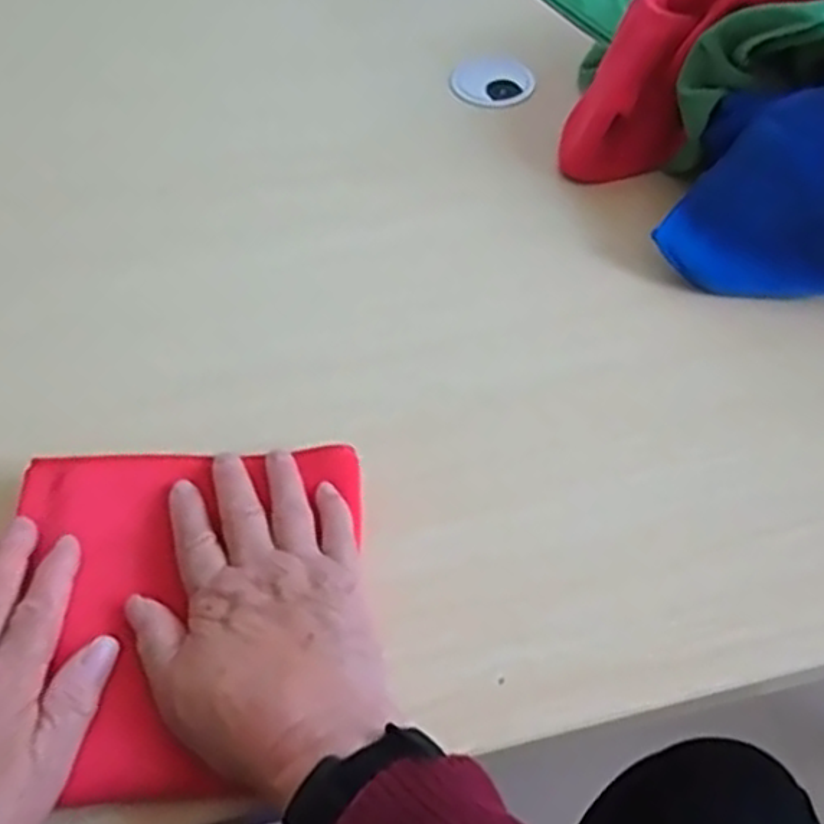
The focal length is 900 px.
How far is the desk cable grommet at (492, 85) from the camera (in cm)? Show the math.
Opposite edges: (449, 82), (535, 82)
Physical size ≈ 7.0 cm
Size in pixels = 535 − 449 = 86 px
Depth = focal length × physical size / size in pixels = 900 × 7.0 / 86 = 73.3 cm
